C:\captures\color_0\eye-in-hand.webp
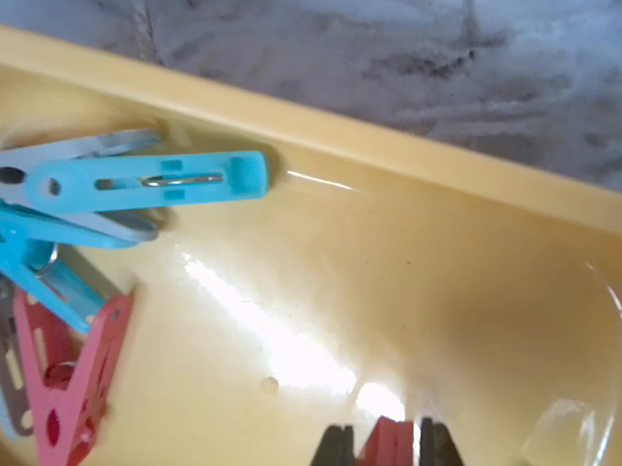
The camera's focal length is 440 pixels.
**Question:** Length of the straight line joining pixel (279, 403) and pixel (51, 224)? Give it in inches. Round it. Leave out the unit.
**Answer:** 3

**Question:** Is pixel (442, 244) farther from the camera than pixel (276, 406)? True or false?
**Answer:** False.

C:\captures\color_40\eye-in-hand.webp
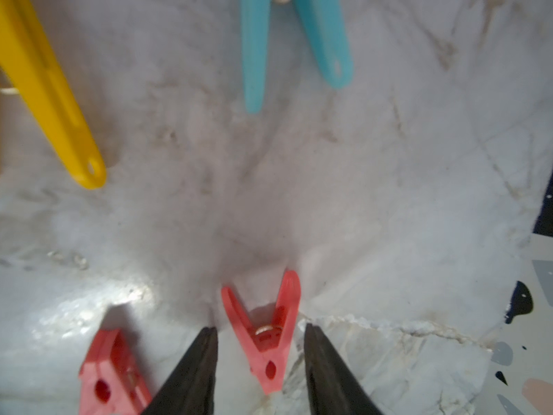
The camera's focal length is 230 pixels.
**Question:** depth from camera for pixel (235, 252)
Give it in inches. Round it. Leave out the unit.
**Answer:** 3

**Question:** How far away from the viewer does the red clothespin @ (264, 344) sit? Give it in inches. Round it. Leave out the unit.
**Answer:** 4

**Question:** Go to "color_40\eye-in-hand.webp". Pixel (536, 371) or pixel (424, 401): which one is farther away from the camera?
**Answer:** pixel (536, 371)

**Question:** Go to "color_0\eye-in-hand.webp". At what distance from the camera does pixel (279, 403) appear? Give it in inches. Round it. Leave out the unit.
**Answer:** 6

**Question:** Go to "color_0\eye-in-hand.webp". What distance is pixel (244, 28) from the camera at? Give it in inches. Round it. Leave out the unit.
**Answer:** 5

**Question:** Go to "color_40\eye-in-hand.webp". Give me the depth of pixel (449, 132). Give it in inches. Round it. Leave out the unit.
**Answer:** 4

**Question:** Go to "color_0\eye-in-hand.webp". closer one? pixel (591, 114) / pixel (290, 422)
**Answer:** pixel (591, 114)

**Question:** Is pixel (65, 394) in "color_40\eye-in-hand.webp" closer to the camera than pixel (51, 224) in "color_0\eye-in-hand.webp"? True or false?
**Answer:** True.

